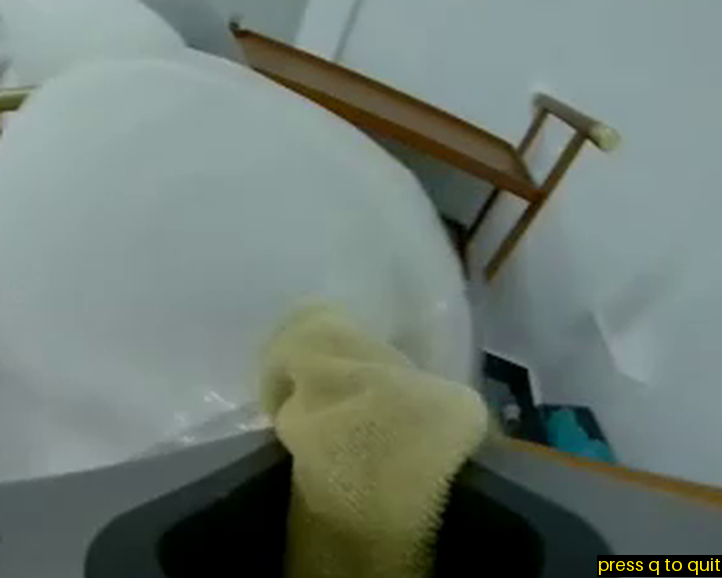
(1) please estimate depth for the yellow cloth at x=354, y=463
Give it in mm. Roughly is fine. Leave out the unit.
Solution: 80
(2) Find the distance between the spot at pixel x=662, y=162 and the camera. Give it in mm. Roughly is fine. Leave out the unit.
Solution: 735
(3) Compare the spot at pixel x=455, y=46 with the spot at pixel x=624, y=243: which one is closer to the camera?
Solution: spot at pixel x=455, y=46
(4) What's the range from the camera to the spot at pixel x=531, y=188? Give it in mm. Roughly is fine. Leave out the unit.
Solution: 542
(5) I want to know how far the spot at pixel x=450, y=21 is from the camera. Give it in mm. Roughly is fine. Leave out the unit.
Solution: 666
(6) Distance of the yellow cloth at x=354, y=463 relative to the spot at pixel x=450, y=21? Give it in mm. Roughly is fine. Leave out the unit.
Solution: 855
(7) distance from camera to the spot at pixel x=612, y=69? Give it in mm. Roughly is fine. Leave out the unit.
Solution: 646
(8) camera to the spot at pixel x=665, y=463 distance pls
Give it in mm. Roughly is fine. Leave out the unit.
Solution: 715
